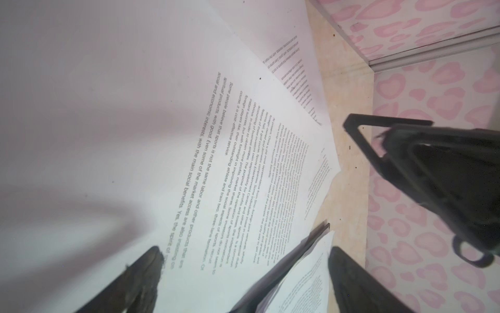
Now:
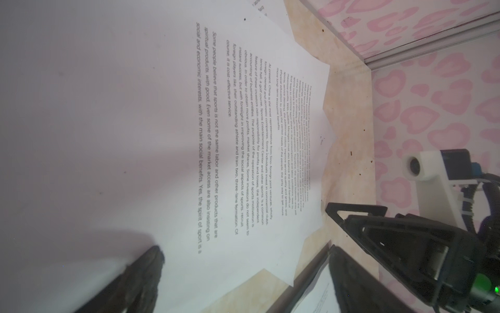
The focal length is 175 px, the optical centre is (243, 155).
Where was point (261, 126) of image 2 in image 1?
[280, 115]
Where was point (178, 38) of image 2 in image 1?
[230, 42]
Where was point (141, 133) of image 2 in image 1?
[204, 112]
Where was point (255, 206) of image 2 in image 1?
[272, 179]
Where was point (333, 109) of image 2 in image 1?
[337, 106]
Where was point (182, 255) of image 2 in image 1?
[223, 204]
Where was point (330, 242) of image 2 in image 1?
[325, 221]
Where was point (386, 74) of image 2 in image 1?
[388, 77]
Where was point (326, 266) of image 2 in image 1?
[322, 239]
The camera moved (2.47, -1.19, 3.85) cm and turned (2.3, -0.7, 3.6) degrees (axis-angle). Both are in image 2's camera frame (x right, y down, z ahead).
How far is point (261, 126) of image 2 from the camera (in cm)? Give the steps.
Same point in image 1: (280, 115)
Lens distortion: small
Corrected for the turn = (280, 115) rotated by (-2.3, 0.7, -3.6) degrees = (280, 120)
Disparity in x = 280 - 261 = 19 px
Pixels from centre = 280 - 243 = 37 px
Depth = (focal length * move right - pixels from centre * move ahead) / disparity = (175 * 2.47 - 37 * 3.85) / 19 = (432.25 - 142.45) / 19 = 289.8 / 19 = 15.3 cm
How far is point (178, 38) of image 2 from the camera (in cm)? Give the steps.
Same point in image 1: (230, 42)
Lens distortion: small, but non-square pixels can throw off triangulation
Depth by eye ≈ 10.5 cm
